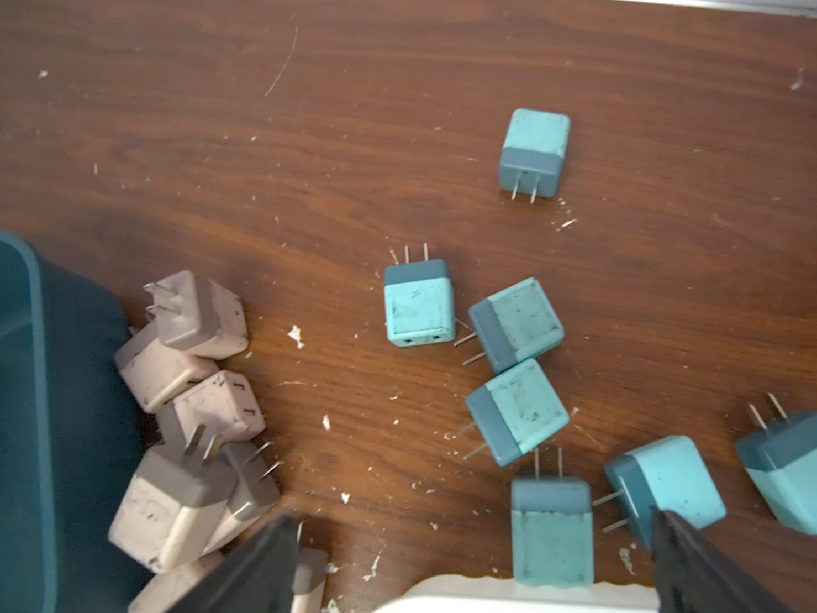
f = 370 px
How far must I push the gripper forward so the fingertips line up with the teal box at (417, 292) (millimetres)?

152

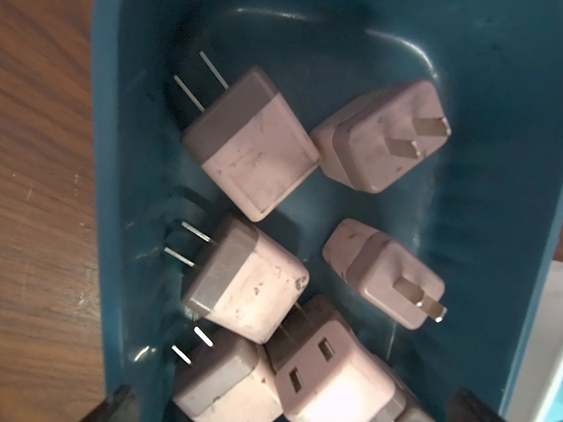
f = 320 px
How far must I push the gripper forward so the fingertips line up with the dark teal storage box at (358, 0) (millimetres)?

92

